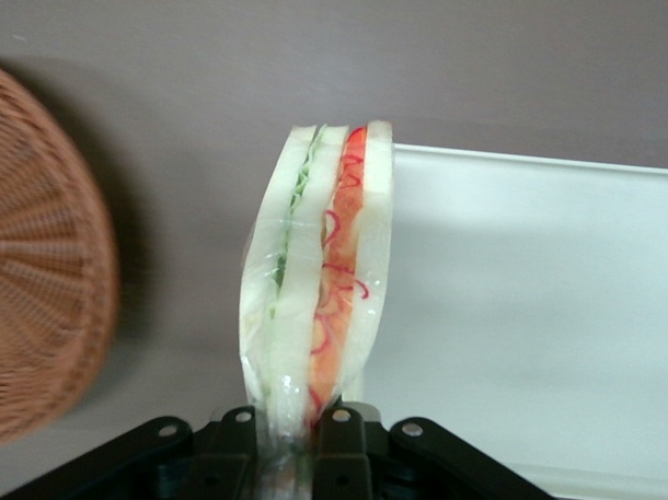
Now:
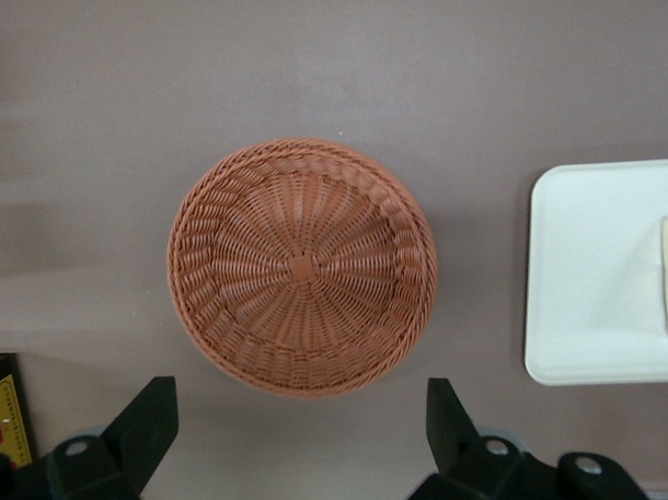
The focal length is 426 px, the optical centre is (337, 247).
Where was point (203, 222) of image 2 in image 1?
out of view
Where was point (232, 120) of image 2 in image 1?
out of view
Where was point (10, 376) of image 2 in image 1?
out of view
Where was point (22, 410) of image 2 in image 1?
out of view
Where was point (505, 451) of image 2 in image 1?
on the gripper
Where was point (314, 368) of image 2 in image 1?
out of view
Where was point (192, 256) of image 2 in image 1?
out of view
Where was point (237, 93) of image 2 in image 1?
out of view
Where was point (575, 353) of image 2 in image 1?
hidden
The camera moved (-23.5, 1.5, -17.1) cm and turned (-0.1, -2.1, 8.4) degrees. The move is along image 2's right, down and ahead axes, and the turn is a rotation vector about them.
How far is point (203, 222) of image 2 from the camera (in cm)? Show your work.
Same point in image 1: out of view, so can't triangulate
Estimated depth ≈ 47.0 cm
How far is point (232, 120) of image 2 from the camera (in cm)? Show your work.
Same point in image 1: out of view, so can't triangulate
Estimated depth ≈ 47.7 cm
